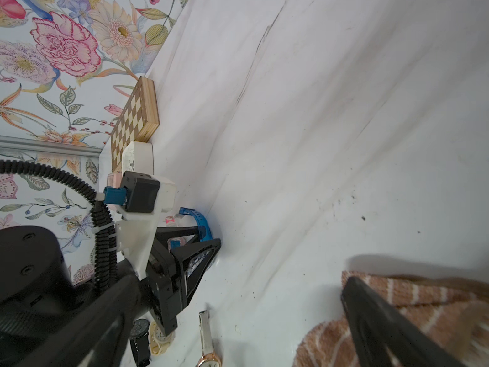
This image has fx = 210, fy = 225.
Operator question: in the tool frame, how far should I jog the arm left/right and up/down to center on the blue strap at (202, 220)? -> 0.055 meters to the left / 0.109 meters down
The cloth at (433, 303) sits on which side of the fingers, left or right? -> right
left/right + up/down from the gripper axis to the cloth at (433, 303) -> 0.120 meters to the right / 0.040 meters down
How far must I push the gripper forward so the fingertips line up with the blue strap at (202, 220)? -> 0.182 meters
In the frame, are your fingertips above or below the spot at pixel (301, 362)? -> above
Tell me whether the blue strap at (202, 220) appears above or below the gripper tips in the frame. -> above
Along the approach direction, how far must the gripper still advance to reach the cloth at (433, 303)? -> 0.021 meters
